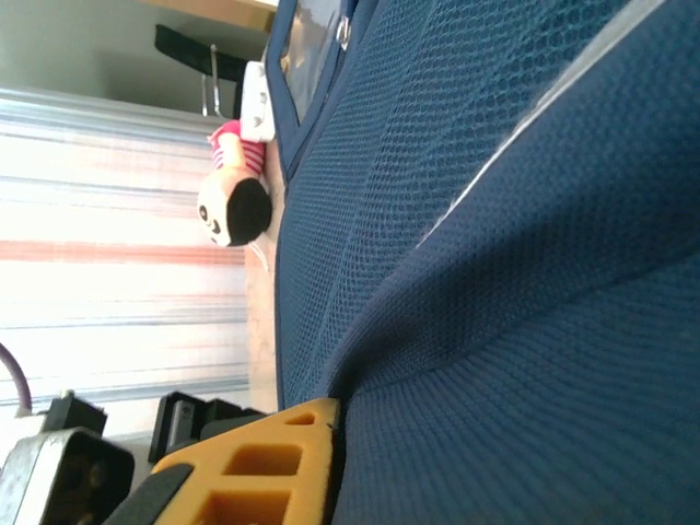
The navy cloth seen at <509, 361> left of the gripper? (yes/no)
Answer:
no
